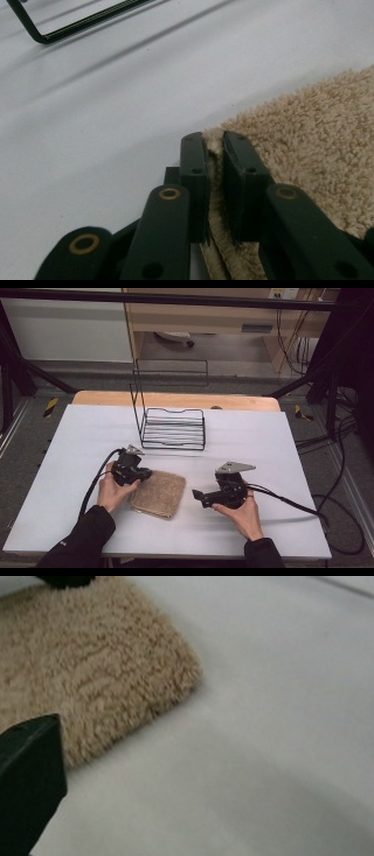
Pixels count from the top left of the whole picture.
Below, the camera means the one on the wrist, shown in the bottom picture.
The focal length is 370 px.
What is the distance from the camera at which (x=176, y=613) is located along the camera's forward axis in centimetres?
20.0

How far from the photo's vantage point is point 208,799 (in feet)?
0.463

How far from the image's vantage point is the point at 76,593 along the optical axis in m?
0.203

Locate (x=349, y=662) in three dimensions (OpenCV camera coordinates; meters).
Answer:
(0.072, -0.024, 0.158)

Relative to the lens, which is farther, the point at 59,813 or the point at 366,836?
the point at 59,813

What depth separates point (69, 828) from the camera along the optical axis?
148 millimetres

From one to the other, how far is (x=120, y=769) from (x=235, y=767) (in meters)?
0.049

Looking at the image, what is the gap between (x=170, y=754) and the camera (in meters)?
0.155

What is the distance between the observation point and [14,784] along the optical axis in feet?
0.244

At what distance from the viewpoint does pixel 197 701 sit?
0.166 m

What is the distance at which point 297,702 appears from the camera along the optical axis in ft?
0.506

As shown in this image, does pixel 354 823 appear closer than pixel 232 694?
Yes

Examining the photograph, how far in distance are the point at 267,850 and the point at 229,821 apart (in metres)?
0.017

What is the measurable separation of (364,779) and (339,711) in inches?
1.19

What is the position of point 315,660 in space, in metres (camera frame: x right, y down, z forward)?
(0.059, -0.025, 0.163)

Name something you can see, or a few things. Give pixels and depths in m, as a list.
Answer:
- towel (51,660): 0.180 m

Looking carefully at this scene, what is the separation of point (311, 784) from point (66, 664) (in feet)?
0.405
